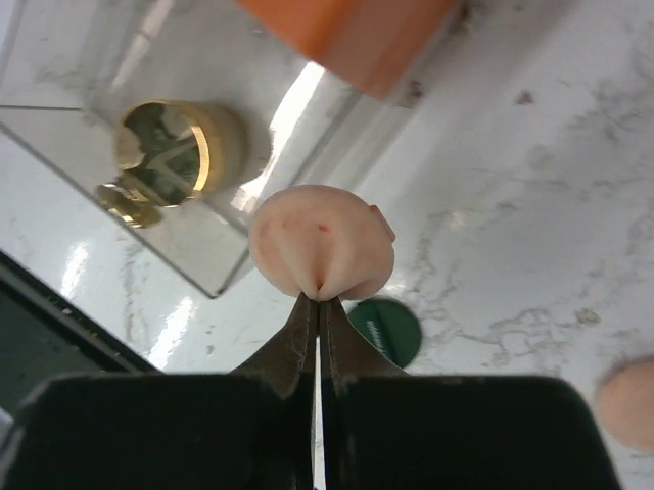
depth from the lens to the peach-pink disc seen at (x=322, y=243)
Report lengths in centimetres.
~13.0 centimetres
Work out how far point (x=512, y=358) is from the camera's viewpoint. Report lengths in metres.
~0.244 metres
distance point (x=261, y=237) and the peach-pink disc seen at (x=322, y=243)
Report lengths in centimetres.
~2.2 centimetres
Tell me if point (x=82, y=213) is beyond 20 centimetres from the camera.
yes
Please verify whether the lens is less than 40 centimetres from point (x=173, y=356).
yes
